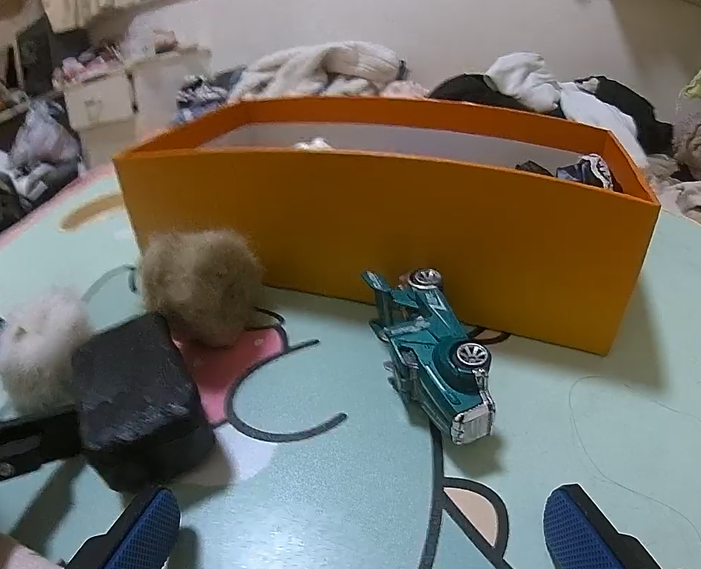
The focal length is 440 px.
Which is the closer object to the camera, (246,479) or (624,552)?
(624,552)

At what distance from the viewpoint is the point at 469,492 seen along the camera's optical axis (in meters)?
0.11

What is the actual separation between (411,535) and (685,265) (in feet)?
0.79

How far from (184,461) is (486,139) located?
0.738 feet

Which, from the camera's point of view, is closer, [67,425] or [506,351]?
[67,425]

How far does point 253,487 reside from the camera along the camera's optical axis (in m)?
0.12

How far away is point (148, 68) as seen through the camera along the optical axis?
1229 millimetres

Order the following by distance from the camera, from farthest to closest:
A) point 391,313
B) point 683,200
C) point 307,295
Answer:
point 683,200 → point 307,295 → point 391,313

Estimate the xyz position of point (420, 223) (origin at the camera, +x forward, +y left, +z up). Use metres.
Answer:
(0.154, -0.024, 0.022)

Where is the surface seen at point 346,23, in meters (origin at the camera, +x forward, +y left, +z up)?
(1.249, 0.016, 0.856)

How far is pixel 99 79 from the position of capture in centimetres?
120.8

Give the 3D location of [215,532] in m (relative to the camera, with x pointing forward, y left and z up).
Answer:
(0.104, 0.038, -0.067)

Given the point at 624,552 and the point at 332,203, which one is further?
the point at 332,203

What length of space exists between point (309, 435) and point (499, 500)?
0.06m

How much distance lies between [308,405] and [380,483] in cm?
3.9

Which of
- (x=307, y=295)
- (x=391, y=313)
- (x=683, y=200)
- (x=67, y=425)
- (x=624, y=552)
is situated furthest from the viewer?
(x=683, y=200)

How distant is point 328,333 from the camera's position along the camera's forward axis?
0.571 ft

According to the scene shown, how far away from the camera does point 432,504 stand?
0.358 ft

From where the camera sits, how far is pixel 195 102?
1.39 meters

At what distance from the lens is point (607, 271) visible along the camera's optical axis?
0.444ft

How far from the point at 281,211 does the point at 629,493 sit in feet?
0.53

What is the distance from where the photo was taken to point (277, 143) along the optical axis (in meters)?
0.29

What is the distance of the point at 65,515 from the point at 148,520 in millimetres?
54
